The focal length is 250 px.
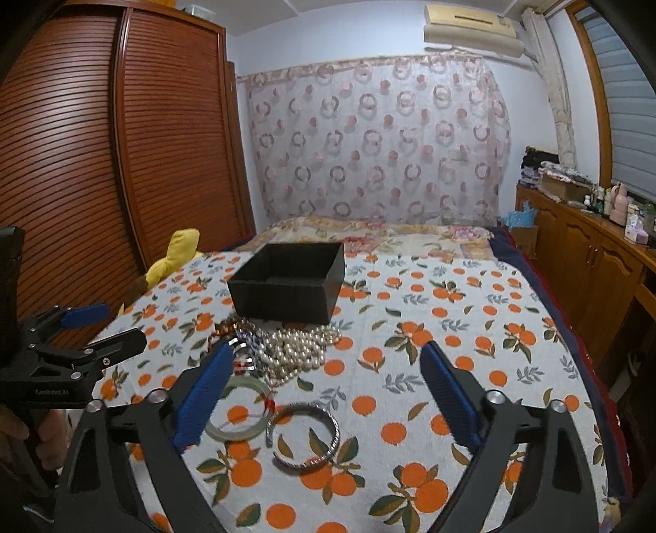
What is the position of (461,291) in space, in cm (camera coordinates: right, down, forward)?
(19.4, 2.1, 32.7)

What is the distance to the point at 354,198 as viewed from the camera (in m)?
2.147

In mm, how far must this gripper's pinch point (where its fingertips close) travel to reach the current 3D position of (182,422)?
84

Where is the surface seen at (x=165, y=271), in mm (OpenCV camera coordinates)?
(-462, -16, 621)

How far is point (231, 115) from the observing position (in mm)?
1183

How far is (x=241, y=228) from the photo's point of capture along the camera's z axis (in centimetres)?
143.9

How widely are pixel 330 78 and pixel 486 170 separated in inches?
60.22

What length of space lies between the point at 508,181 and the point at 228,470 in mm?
2447

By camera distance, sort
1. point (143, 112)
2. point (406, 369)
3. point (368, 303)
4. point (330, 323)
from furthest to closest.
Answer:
point (143, 112), point (368, 303), point (330, 323), point (406, 369)

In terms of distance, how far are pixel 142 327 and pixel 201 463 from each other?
0.868 ft

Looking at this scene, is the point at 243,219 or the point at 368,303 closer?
the point at 368,303

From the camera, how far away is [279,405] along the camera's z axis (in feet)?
0.671

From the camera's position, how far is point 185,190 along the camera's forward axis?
0.979 metres

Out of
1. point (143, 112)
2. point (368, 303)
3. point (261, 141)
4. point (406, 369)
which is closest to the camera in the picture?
point (406, 369)

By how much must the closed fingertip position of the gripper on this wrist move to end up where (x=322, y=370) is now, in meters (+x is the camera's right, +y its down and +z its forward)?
(-0.005, 0.056, 0.111)

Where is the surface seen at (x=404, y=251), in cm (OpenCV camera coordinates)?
(36.9, -12.0, 115.1)

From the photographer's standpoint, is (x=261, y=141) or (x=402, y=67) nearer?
(x=402, y=67)

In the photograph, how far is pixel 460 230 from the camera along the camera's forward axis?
130.9 cm

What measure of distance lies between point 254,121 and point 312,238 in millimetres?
1521

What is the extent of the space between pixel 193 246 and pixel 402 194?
179.3 cm

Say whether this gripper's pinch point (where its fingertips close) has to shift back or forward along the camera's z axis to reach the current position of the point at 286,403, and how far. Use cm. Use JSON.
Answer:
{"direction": "forward", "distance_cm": 7.8}

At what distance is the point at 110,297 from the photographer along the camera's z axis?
67.2 centimetres

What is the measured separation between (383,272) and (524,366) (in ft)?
0.844

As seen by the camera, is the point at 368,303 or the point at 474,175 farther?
the point at 474,175

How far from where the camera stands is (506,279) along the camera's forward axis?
33.7 centimetres

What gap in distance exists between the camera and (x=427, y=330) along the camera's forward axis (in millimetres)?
271

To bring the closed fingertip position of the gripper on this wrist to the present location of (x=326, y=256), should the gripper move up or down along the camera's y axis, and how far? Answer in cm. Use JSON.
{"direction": "up", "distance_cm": 6.7}
